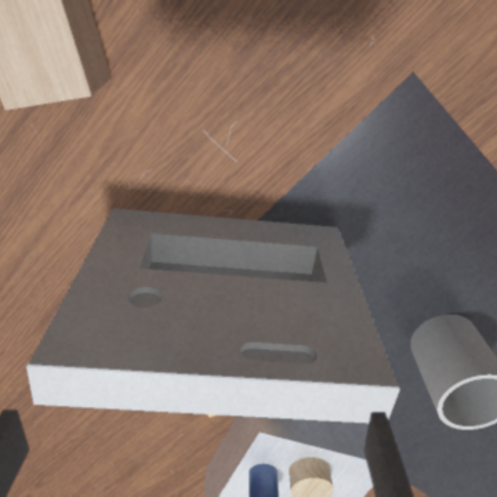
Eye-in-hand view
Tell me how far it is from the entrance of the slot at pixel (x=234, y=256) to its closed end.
About 0.8 inches
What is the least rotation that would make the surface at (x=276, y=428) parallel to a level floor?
About 90 degrees
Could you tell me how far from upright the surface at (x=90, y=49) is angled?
About 0 degrees
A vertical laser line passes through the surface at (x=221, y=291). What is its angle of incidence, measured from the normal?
About 90 degrees
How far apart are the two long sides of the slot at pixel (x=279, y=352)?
About 0.5 inches
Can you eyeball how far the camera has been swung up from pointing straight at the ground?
About 31 degrees
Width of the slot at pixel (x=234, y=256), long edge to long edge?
About 1.6 inches
